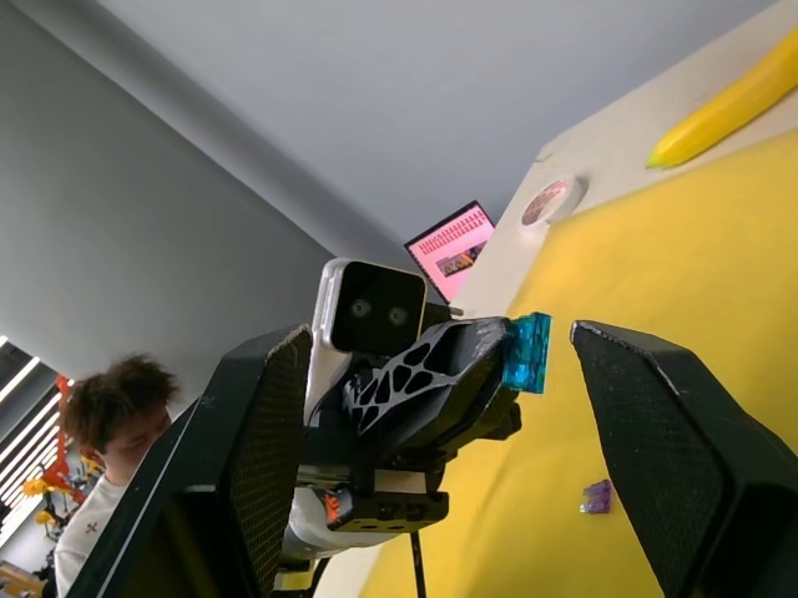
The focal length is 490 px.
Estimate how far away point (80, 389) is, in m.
0.988
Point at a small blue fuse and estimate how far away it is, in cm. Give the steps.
Position in the image: (531, 354)
Endpoints: (523, 390), (531, 312)
Apparent size = sqrt((531 - 523)^2 + (390 - 312)^2) = 78 px
Actual size: about 1.8 cm
Depth = focal length * actual size / apparent size = 490 * 1.8 / 78 = 11.3 cm
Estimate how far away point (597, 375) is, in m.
0.096
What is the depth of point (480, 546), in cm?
32.0
